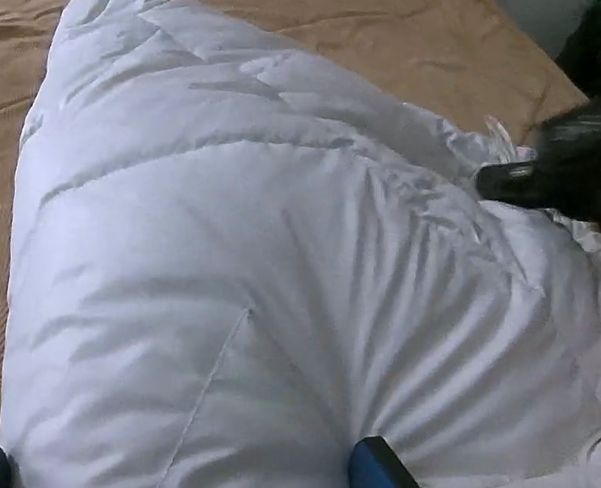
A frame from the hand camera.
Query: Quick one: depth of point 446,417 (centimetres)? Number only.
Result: 11.4
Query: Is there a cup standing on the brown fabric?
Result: No, there isn't.
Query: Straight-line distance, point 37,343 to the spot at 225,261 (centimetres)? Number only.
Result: 5.2
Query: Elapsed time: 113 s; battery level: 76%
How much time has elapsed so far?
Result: 113 seconds have elapsed.
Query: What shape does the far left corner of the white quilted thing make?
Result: It narrows to a blunt, roughly triangular corner.
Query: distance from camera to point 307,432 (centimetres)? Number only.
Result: 9.6
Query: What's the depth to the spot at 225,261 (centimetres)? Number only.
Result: 11.2
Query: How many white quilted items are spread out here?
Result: There is one white quilted item.
